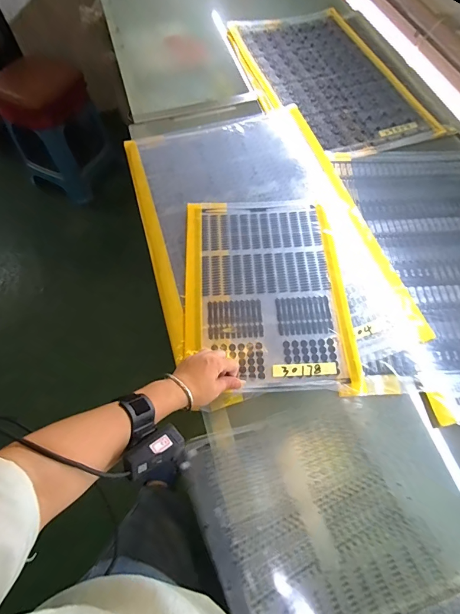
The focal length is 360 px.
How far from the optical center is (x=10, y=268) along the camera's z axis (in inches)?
65.15

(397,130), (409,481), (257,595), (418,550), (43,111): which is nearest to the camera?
(257,595)

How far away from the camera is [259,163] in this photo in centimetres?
83.4

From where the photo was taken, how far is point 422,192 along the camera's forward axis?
0.79 meters

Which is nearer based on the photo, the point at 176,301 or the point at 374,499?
the point at 374,499

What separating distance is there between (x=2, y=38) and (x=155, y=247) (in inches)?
67.22

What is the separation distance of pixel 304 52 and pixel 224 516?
1188mm

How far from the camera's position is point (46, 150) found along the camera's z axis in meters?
1.65

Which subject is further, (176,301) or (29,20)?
(29,20)

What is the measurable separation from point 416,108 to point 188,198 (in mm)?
651

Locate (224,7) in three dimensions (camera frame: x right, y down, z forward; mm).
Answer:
(-22, -1291, 1507)

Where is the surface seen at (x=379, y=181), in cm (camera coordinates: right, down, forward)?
(34.5, -28.8, 80.6)

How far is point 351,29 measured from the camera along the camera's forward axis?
1.10 m

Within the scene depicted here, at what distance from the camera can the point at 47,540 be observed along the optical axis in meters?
0.59

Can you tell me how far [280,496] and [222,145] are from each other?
0.76 m

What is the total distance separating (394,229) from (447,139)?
325 mm

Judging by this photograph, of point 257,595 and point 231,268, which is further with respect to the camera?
point 231,268

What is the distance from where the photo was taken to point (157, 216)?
0.77 m

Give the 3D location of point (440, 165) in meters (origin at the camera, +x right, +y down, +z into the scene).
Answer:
(0.496, -0.333, 0.820)

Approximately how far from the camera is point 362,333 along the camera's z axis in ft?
2.12

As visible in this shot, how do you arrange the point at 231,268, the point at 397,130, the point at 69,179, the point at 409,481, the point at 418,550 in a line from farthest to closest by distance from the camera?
the point at 69,179 → the point at 397,130 → the point at 231,268 → the point at 409,481 → the point at 418,550

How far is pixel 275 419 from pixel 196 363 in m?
0.14

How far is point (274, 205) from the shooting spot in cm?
77.8
